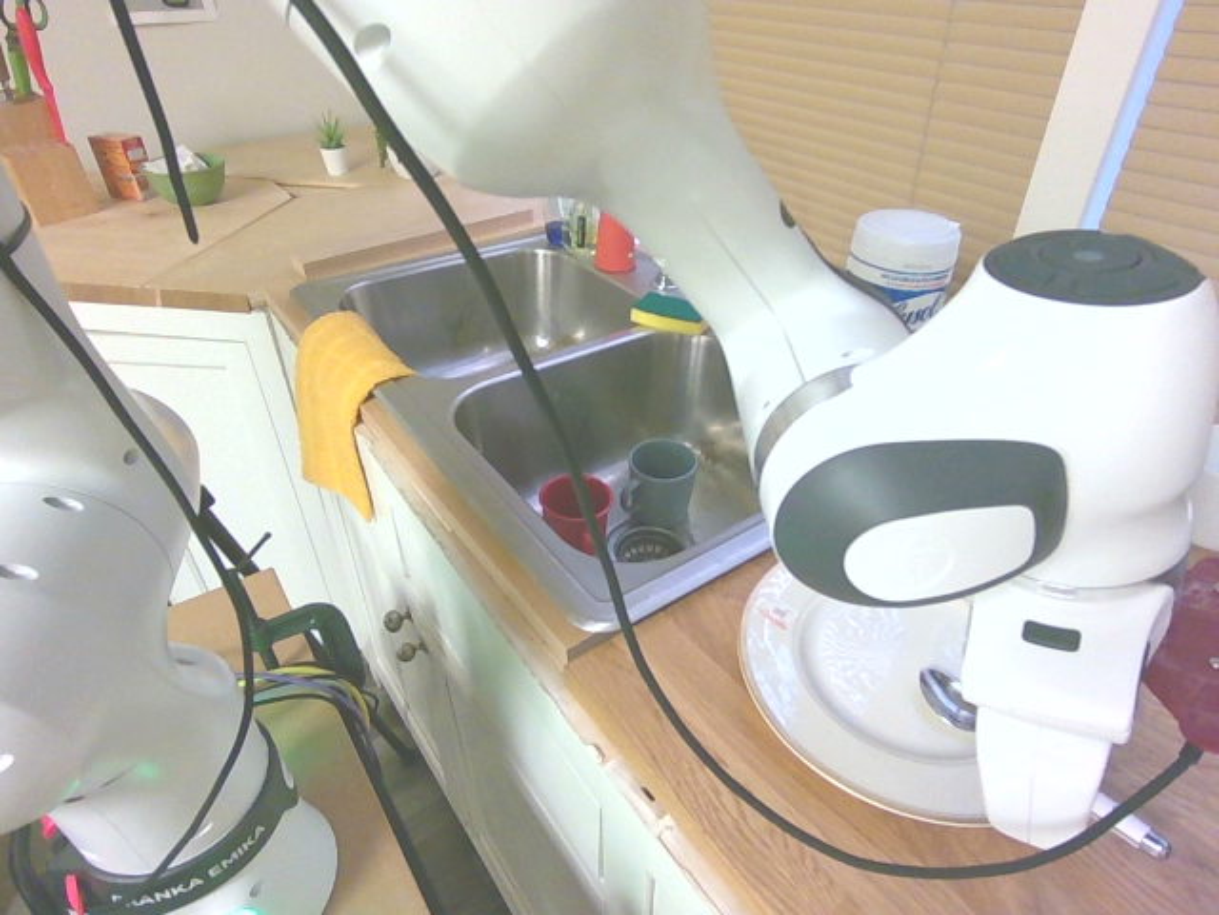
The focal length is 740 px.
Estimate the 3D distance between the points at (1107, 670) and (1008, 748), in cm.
5.4
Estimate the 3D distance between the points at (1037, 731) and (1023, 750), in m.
0.010
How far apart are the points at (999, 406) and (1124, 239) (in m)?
0.082
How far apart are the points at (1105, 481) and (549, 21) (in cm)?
24.8
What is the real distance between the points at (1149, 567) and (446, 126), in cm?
31.1
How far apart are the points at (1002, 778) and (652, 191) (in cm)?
29.8
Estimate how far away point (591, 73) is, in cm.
19.8
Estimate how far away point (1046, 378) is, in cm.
26.1
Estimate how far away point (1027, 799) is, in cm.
32.7
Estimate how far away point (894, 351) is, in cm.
29.7
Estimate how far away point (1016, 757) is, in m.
0.322
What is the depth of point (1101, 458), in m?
0.271
